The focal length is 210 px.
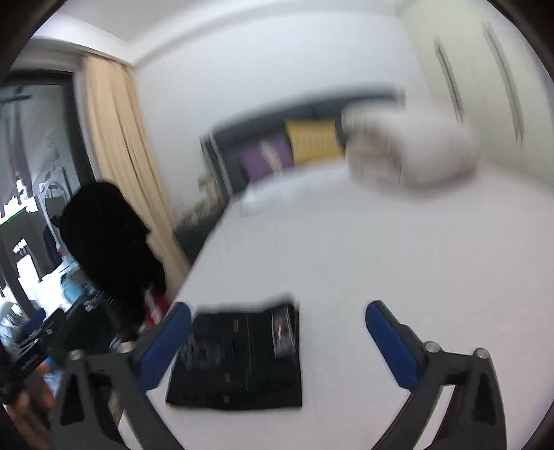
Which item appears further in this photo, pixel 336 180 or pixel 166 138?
pixel 166 138

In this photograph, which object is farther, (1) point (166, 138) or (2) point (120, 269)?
(1) point (166, 138)

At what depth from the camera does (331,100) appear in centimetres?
146.9

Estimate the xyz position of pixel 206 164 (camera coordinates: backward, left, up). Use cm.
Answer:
(-175.5, 62.7, 66.7)

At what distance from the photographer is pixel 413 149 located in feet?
2.224

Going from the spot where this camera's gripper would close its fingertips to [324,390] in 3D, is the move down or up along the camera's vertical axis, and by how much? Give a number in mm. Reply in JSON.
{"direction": "down", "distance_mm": 188}

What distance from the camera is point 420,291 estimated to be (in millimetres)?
347

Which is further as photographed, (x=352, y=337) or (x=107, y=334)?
(x=107, y=334)

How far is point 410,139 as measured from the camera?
0.676 m

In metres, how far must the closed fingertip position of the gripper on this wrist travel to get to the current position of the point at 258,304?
0.393

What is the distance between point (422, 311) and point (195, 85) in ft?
7.016

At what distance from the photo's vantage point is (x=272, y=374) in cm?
29.2

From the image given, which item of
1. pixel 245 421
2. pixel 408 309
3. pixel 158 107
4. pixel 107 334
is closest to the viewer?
pixel 245 421

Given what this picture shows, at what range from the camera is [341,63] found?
4.509 feet

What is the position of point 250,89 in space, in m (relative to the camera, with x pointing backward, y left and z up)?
(-1.506, 0.228, 1.298)

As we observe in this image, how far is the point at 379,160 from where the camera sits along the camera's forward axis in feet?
2.752

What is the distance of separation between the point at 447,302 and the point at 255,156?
1472 mm

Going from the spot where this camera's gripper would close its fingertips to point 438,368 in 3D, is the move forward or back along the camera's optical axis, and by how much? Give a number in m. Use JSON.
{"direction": "back", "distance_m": 0.075}

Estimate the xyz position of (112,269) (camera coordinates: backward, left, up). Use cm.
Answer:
(-101.9, 100.9, -18.5)

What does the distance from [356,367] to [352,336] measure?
2.60 inches

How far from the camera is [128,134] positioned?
1349 mm

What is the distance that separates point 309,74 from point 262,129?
685mm

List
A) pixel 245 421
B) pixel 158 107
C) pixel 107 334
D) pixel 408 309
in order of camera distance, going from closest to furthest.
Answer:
pixel 245 421 → pixel 408 309 → pixel 107 334 → pixel 158 107

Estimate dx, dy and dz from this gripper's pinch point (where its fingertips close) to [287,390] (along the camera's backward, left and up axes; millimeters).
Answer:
(-136, -15, -191)

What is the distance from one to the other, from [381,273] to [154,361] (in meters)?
0.469

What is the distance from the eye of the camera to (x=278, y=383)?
27.7cm

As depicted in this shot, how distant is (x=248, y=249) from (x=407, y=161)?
0.728m
